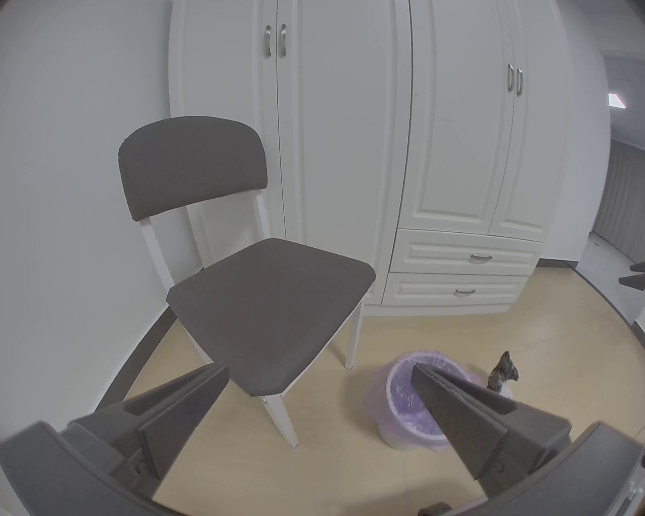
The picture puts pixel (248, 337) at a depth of 293 millimetres.
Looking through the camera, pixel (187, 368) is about 643 millimetres away.
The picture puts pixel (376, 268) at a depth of 790 millimetres.
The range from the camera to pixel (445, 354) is 717 millimetres.
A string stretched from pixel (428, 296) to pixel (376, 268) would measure 305 millimetres.
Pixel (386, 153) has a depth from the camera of 581 millimetres.
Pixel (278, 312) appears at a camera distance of 346 millimetres.
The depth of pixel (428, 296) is 848 millimetres.
